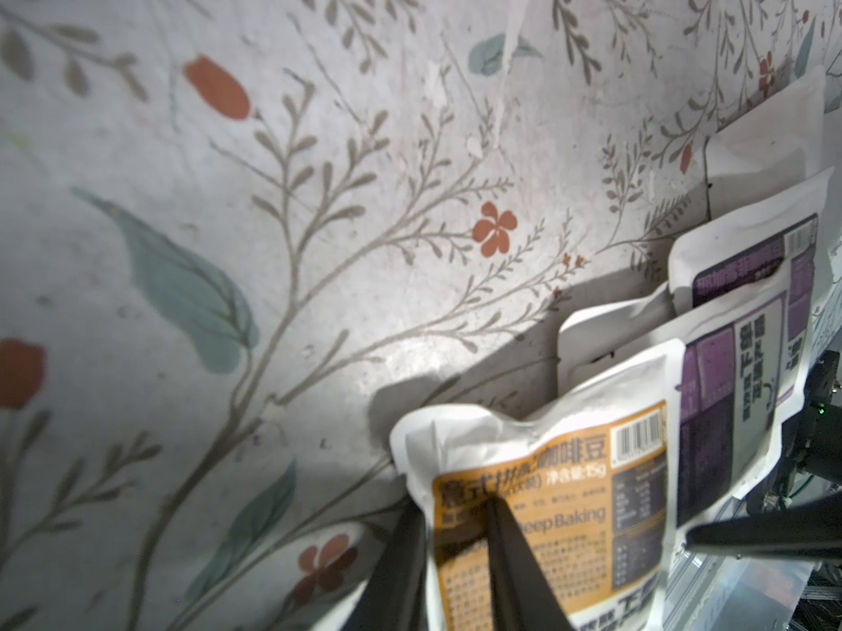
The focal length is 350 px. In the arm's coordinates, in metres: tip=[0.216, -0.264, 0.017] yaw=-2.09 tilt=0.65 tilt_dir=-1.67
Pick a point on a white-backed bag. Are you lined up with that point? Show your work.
White-backed bag: pixel (764, 136)
Where the gripper would land, going straight down: (453, 515)
Gap right in the picture ≈ 0.161 m
Gap up in the picture ≈ 0.107 m
Picture right, in the arm's axes = (cos(yaw), sin(yaw)) = (cos(-2.09), sin(-2.09)) = (-0.496, -0.868)
Picture up, in the arm's axes = (-sin(yaw), cos(yaw)) = (0.868, -0.496)
Move = gap right × picture right + gap up × picture up = 0.161 × (-0.496, -0.868) + 0.107 × (0.868, -0.496) = (0.013, -0.193) m
New position = tip + move = (0.216, -0.264) + (0.013, -0.193) = (0.229, -0.457) m
Distance to move = √(0.013² + (-0.193)²) = 0.193 m
Lined up (within 0.02 m)? 0.193 ≥ 0.02, so no
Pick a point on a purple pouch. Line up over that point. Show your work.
Purple pouch: pixel (714, 404)
Where the gripper would land, going straight down: (453, 515)
Gap right in the picture ≈ 0.096 m
Gap up in the picture ≈ 0.013 m
Picture right, in the arm's axes = (cos(yaw), sin(yaw)) = (cos(-2.09), sin(-2.09)) = (-0.496, -0.868)
Picture up, in the arm's axes = (-sin(yaw), cos(yaw)) = (0.868, -0.496)
Move = gap right × picture right + gap up × picture up = 0.096 × (-0.496, -0.868) + 0.013 × (0.868, -0.496) = (-0.036, -0.090) m
New position = tip + move = (0.216, -0.264) + (-0.036, -0.090) = (0.180, -0.354) m
Distance to move = √((-0.036)² + (-0.090)²) = 0.097 m
Lined up already (within 0.02 m)? 0.097 ≥ 0.02, so no
